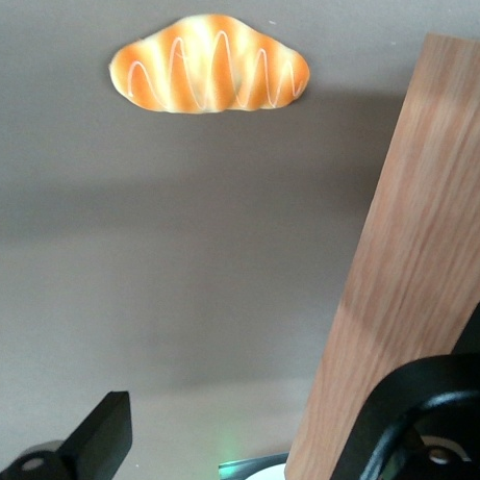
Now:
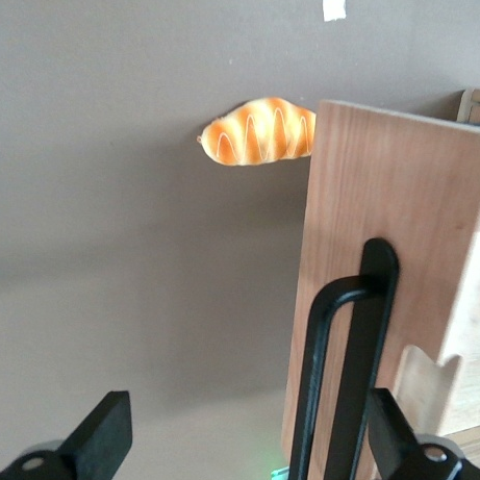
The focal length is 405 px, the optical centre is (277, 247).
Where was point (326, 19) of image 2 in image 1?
out of view
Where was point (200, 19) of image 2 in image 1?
out of view
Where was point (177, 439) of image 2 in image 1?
hidden
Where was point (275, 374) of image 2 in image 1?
[223, 369]
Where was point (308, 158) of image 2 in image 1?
[275, 114]
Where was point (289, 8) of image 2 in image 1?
out of view
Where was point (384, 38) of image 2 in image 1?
out of view
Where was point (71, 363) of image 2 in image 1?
out of view
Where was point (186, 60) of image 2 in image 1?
out of view
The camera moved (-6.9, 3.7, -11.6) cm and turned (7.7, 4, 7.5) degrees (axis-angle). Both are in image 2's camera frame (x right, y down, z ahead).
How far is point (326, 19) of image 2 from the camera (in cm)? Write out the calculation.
Same point in image 1: out of view, so can't triangulate
Depth by eye: about 39.9 cm
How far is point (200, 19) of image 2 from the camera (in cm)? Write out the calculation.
Same point in image 1: out of view, so can't triangulate
Depth by eye: about 36.2 cm
